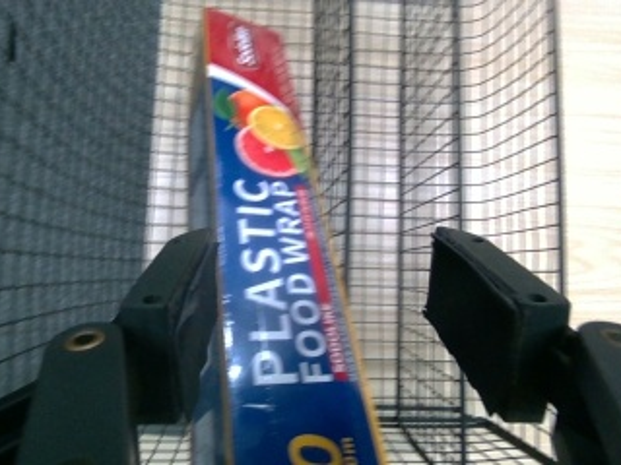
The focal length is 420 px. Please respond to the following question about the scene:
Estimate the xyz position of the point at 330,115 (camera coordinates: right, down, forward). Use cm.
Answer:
(1.6, -9.7, 35.0)

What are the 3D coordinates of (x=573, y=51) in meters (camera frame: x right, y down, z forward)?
(0.230, -0.160, 0.384)

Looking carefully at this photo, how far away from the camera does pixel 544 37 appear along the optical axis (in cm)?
36.5

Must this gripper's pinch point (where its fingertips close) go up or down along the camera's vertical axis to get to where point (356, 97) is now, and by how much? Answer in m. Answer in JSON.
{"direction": "up", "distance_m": 0.120}

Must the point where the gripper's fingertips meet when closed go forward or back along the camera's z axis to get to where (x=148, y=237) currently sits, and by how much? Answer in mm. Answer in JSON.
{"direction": "forward", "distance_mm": 209}

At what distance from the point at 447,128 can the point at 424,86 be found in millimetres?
41

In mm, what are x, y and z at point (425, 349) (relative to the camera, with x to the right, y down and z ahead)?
(91, 93, 341)

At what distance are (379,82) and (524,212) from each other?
0.535 ft

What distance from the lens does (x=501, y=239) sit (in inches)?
14.15

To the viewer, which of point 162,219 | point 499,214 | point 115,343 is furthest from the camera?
point 499,214

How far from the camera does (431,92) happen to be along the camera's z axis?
1.195 ft

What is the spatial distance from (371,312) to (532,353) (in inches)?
10.70

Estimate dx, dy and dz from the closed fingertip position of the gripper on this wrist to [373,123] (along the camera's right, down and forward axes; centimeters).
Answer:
(5.0, -9.9, 24.1)

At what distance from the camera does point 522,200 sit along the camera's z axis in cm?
36.6

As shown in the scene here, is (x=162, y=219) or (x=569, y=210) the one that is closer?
(x=162, y=219)

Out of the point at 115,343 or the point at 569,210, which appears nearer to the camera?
the point at 115,343

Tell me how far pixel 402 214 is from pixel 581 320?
17.4cm

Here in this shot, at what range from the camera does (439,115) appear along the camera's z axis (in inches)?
14.31

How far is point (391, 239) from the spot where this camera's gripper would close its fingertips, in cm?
24.3

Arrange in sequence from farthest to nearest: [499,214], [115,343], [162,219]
[499,214] → [162,219] → [115,343]

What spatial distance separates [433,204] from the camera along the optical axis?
356 millimetres

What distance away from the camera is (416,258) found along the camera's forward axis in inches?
13.73

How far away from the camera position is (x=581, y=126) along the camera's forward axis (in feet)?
1.244

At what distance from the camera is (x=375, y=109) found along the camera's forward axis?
35.6 centimetres

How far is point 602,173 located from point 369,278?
0.224 metres

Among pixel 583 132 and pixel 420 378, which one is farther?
pixel 583 132

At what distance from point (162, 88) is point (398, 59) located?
199 mm
